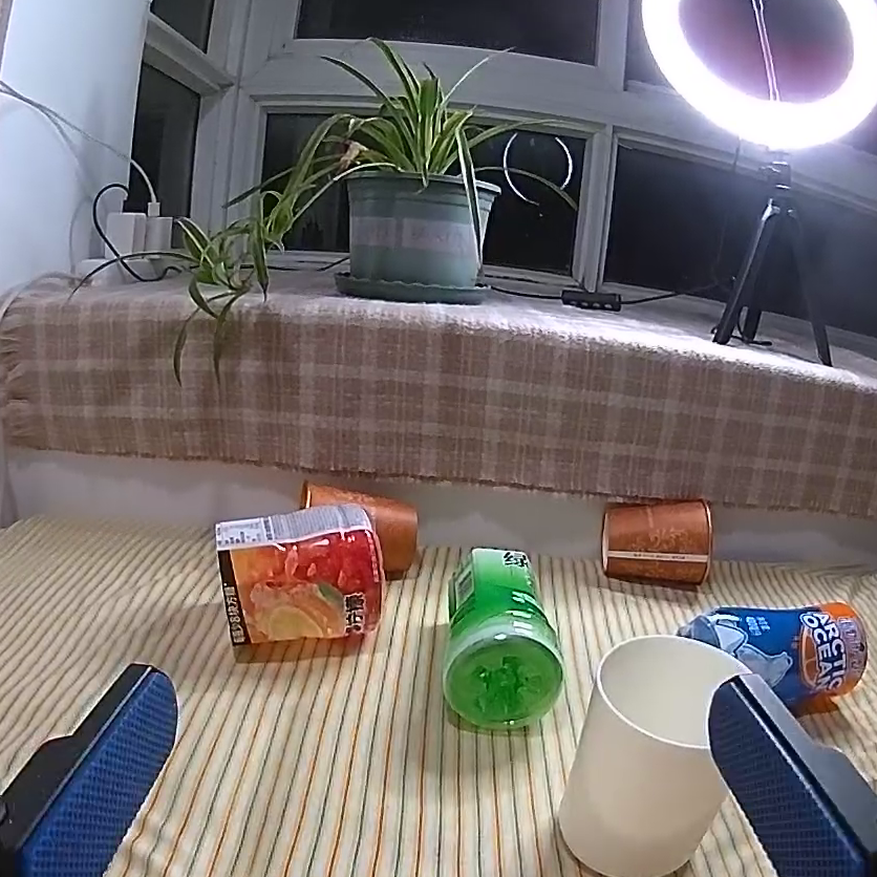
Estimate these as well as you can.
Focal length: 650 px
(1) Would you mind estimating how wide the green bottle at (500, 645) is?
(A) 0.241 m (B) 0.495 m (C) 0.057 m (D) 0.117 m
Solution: (C)
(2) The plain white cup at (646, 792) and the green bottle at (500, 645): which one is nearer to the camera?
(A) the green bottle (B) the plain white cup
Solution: (B)
